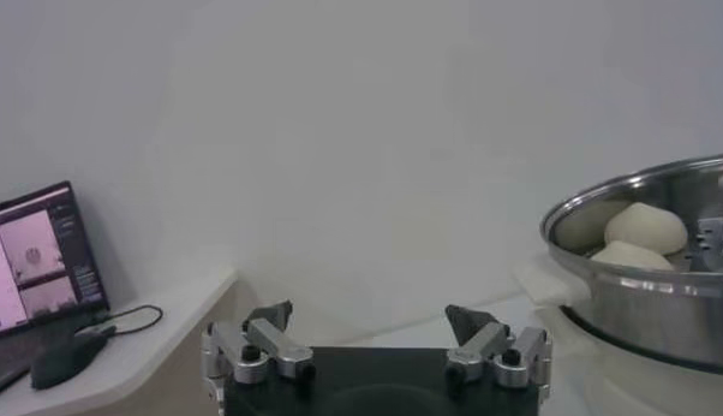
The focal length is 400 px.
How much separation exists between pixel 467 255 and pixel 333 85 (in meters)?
0.381

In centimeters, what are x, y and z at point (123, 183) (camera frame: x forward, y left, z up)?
(72.7, 44.6, 4.6)

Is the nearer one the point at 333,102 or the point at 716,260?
the point at 716,260

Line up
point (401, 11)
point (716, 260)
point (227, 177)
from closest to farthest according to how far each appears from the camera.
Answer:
point (716, 260) < point (401, 11) < point (227, 177)

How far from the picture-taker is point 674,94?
63.8 cm

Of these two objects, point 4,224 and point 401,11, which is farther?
point 4,224

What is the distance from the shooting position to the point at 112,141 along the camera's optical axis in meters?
0.713

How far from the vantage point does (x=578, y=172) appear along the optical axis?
0.676 meters

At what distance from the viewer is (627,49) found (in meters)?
0.631

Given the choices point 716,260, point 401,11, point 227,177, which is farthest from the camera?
point 227,177

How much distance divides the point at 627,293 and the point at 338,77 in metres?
0.528

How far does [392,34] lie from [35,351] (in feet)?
2.655

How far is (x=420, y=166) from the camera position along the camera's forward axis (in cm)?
69.2

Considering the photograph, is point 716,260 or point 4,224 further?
point 4,224

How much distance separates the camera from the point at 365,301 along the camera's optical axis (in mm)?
745

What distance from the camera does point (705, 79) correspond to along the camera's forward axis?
629 mm

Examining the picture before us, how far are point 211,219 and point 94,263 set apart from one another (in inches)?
9.10

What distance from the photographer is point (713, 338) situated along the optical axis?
0.259 m

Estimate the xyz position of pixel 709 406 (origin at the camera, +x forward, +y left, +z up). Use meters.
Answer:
(0.286, -0.252, -0.144)

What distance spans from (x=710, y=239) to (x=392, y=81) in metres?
0.473

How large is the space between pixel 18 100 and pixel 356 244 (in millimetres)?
672

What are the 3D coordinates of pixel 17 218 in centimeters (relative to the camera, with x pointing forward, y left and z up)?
(71.0, 63.5, -1.9)

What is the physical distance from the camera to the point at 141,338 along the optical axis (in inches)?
21.02
